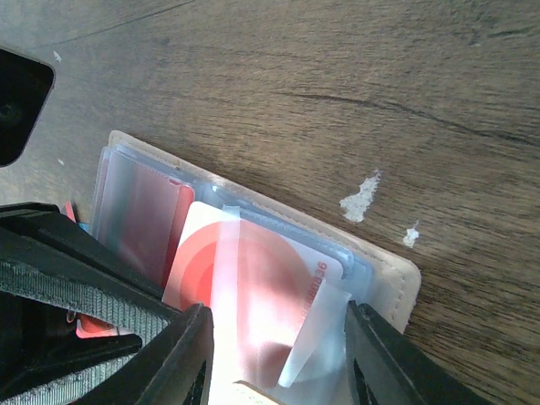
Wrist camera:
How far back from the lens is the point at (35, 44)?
The camera is 10.2 inches from the point at (35, 44).
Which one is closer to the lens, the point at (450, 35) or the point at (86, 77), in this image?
The point at (450, 35), by the look of it.
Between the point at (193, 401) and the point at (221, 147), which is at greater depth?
It would be the point at (221, 147).
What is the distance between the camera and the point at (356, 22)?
Depth: 3.9 inches.
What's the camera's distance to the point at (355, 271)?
About 3.8 inches.
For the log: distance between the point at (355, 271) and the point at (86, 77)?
I get 7.7 inches.
